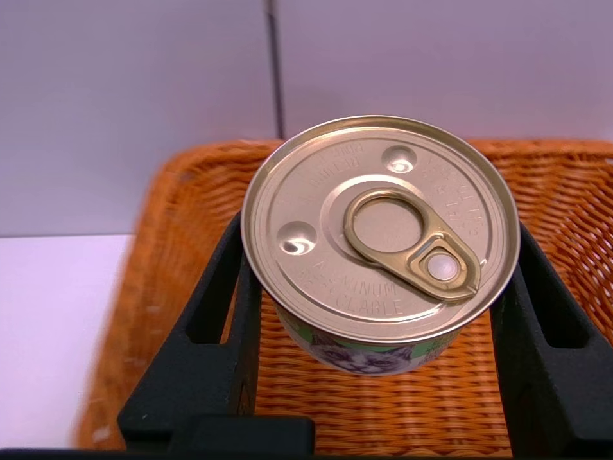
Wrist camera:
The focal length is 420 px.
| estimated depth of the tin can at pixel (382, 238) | 10.1 centimetres |
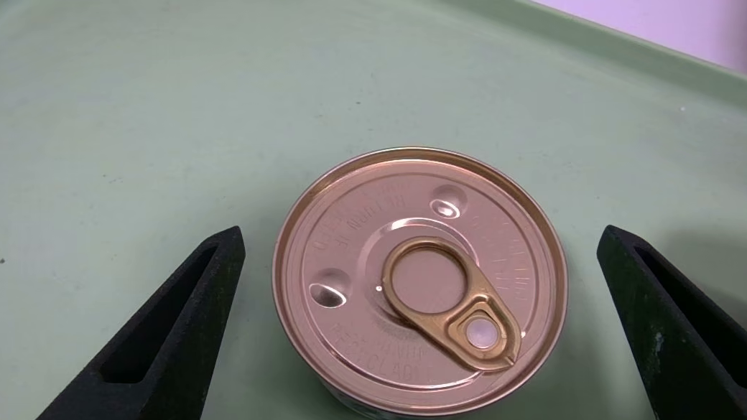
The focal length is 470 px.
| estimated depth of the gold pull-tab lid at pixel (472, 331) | 10.1 centimetres |
